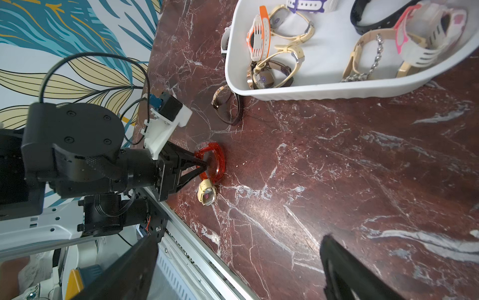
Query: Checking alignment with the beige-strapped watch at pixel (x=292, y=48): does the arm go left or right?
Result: Right.
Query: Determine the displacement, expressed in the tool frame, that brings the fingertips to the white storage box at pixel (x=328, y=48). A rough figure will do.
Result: Right 13 cm / up 10 cm / forward 20 cm.
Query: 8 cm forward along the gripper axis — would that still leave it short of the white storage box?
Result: Yes.
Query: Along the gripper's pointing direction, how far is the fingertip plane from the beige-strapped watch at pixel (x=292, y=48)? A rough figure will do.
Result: 17 cm.
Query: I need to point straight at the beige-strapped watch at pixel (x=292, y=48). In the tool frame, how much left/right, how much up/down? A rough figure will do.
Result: Right 7 cm / up 10 cm.
